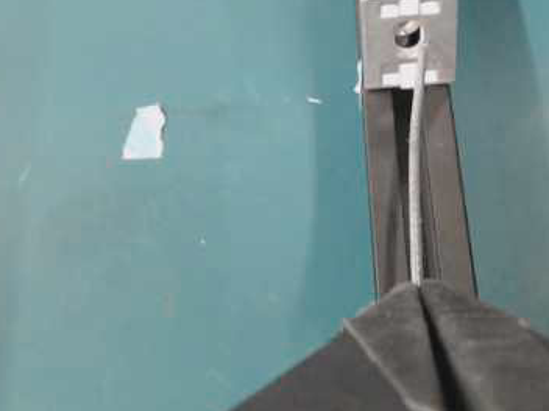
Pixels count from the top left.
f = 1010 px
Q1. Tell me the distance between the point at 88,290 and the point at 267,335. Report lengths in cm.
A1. 5

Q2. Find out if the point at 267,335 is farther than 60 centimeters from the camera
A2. no

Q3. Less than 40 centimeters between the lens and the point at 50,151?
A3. yes

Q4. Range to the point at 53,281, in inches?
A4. 10

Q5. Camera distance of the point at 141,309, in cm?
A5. 24

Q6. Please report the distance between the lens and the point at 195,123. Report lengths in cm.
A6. 28

